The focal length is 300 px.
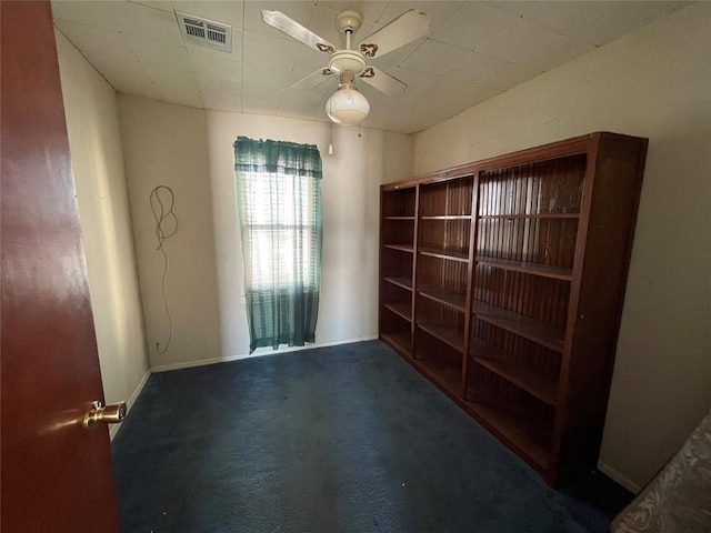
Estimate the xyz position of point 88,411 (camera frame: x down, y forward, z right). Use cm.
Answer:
(37, 76, -68)

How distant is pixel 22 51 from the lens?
22.8 inches

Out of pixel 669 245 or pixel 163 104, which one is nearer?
pixel 669 245

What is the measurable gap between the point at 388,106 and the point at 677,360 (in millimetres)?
2518

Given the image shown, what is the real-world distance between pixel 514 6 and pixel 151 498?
302 centimetres

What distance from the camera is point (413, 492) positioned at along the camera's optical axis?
1614 millimetres

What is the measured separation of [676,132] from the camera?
1.42 metres

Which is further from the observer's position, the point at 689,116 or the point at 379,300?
the point at 379,300

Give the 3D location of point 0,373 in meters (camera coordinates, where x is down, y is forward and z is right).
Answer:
(0.17, 0.47, -0.56)

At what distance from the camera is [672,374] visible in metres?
1.49

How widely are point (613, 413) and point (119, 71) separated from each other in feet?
12.5

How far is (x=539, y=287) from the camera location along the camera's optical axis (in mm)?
2066

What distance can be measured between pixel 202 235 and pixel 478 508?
9.40 ft

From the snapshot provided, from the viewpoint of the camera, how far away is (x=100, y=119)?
2.09m

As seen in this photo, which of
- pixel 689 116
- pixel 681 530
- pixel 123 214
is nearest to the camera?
pixel 681 530

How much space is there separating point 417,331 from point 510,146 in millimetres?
1826

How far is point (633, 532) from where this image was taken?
3.58ft

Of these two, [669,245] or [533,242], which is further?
[533,242]

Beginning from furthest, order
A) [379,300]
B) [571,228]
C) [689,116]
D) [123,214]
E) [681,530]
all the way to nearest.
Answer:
[379,300] > [123,214] > [571,228] > [689,116] > [681,530]

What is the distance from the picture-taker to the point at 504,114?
2.29m

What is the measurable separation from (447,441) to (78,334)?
2.06 metres

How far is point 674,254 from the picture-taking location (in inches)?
57.0

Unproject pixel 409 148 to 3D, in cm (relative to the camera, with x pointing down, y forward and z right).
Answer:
(-137, 346, 62)
